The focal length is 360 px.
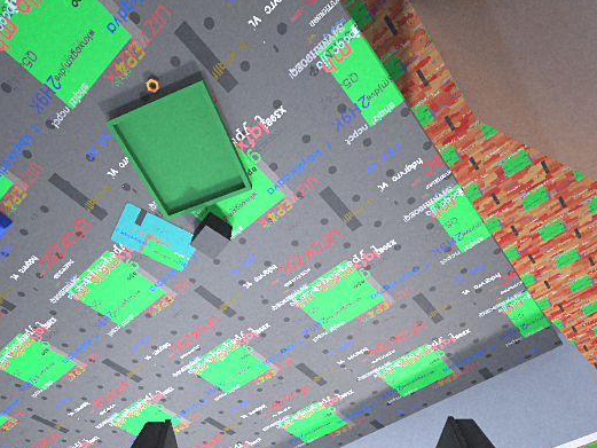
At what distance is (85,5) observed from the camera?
286 millimetres

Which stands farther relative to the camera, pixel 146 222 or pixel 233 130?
pixel 146 222

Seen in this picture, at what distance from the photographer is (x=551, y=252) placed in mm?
1343

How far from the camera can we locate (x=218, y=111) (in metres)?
0.330

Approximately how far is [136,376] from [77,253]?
0.218 m

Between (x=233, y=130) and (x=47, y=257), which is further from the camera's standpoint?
(x=47, y=257)

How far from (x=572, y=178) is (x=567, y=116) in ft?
2.301

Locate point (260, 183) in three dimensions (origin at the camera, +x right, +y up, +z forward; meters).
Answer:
(-0.040, 0.041, 0.372)

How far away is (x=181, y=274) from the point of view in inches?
16.55

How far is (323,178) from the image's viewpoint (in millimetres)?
375

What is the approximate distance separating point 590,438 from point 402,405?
0.230 m

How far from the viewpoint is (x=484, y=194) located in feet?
3.950

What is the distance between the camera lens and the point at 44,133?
1.081ft

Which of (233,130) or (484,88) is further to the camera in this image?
(484,88)

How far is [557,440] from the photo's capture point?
1.539 feet

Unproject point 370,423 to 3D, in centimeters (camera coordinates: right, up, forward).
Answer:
(12.0, -33.6, 60.0)

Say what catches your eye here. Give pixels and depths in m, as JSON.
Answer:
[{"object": "block", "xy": [211, 235], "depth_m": 0.363}, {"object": "tray", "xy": [181, 150], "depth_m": 0.346}, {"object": "nut", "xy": [150, 87], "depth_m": 0.316}, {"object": "card", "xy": [154, 237], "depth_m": 0.392}]

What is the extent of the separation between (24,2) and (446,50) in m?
0.897
